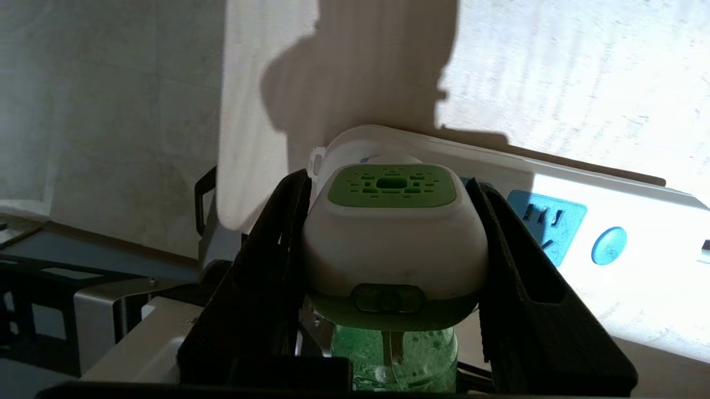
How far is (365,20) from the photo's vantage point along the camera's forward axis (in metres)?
0.180

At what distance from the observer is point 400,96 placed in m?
0.193

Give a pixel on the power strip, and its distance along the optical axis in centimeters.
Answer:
(638,221), 18.5 centimeters

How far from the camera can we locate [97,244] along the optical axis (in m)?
1.432

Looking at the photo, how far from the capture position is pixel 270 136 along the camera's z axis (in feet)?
0.699

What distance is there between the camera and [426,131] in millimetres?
199

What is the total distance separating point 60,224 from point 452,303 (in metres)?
1.880

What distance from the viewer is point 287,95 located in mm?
201

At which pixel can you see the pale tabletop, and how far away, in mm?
(583, 82), 182 mm

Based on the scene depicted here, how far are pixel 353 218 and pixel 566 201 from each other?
0.490ft

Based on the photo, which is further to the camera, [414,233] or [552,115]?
[552,115]

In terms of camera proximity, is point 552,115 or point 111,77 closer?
point 552,115

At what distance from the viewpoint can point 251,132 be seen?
0.214m

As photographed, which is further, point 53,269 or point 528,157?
point 53,269

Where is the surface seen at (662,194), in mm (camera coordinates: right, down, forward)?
(160, -3, 183)

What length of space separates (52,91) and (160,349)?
4.231ft

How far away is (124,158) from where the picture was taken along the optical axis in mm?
1263

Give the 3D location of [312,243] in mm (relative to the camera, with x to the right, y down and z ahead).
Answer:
(-11, 10, 87)

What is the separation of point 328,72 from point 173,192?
1.264 metres
